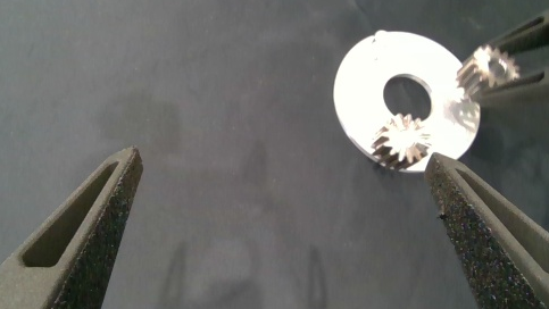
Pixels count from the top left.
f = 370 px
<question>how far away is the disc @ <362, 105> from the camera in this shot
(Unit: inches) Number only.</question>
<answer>13.3</answer>
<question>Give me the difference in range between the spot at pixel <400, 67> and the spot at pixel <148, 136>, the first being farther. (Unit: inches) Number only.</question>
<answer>2.2</answer>
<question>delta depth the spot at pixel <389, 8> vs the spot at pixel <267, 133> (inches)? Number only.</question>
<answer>2.5</answer>
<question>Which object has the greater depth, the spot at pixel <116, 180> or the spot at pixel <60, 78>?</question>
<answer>spot at pixel <60, 78></answer>
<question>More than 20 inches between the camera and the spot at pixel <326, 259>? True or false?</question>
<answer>False.</answer>
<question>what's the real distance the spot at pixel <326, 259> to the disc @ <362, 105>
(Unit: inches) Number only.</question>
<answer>5.5</answer>
